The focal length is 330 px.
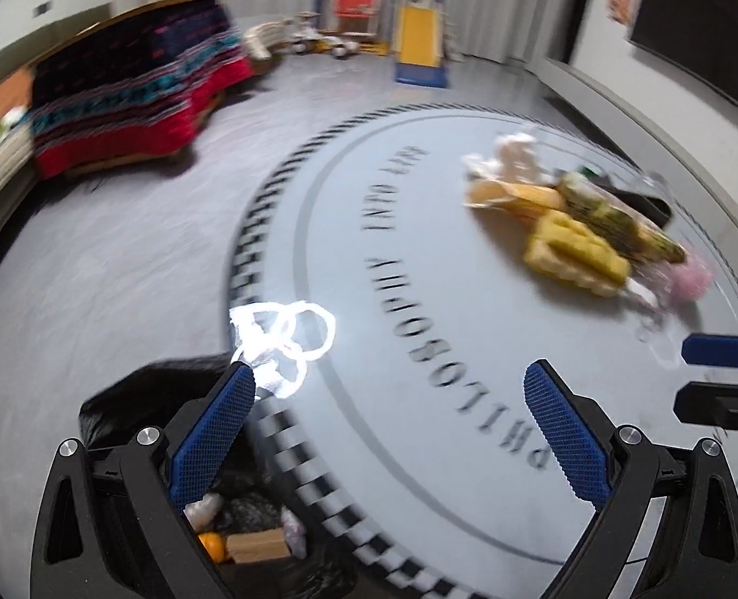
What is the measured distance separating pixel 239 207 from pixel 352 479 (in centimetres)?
94.2

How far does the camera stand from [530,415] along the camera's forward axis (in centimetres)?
20.2

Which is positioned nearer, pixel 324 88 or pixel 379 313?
pixel 379 313

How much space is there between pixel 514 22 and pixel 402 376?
13.166 feet

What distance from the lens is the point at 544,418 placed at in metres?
0.087

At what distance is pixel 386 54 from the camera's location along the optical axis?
2378 millimetres

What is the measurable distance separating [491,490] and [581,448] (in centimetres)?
13.6

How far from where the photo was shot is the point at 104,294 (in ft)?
2.351

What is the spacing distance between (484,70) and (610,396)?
324.9 centimetres

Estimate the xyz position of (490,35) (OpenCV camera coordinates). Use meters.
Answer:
(1.231, -2.780, 2.520)

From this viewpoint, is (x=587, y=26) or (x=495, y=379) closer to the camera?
(x=495, y=379)

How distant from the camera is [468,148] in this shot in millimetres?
424

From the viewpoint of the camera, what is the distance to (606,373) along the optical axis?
0.727 ft

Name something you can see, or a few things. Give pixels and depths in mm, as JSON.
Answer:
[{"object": "trash bag", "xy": [174, 389], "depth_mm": 379}]

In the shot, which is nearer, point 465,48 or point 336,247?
point 336,247

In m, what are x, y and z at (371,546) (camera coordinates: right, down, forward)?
(-0.001, 0.139, 0.150)

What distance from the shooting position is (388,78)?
185.9 centimetres

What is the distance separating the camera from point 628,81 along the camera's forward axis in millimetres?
1240
